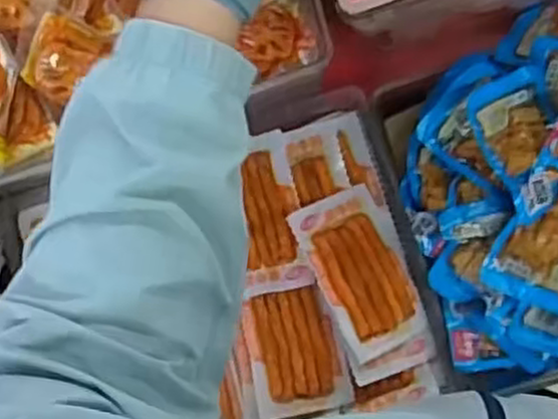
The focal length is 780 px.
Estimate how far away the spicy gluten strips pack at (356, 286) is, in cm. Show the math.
Edge pixels: (325, 197), (397, 348)
Real size: about 12.4 cm
Apparent size = sqrt((397 - 325)^2 + (348 - 197)^2) = 167 px
Distance = focal length * real size / apparent size = 780 * 12.4 / 167 = 57.9 cm
